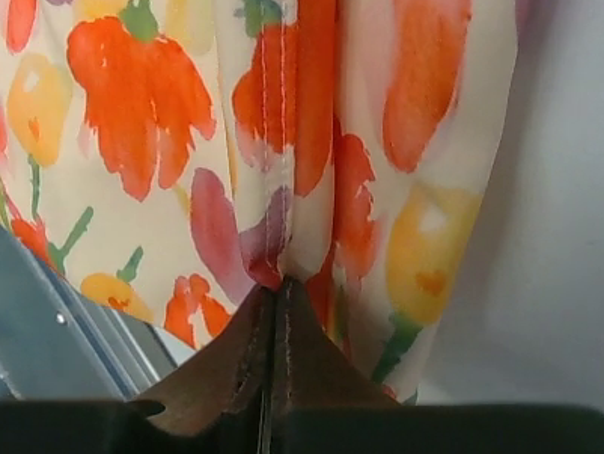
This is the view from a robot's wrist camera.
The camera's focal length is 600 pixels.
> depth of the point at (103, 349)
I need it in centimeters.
About 35.0 centimeters from the camera.
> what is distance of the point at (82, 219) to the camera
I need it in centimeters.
It's 17.7 centimeters away.
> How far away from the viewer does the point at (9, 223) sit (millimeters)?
The depth is 204 millimeters.
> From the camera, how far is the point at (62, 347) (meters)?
About 0.410 meters.
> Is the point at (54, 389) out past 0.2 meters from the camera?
yep
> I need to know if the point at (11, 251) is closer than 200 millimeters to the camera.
nope
